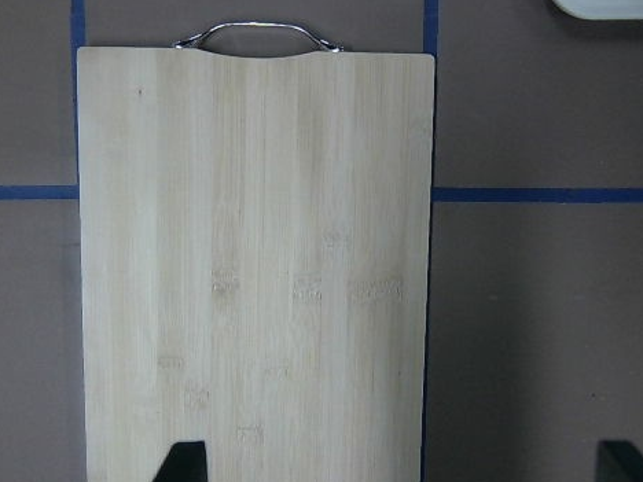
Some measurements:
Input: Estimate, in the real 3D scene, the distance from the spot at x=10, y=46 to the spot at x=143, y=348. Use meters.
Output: Approximately 0.229 meters.
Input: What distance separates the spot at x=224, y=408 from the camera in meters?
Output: Approximately 0.461 meters.
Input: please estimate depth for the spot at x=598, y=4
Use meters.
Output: Approximately 0.416 meters.
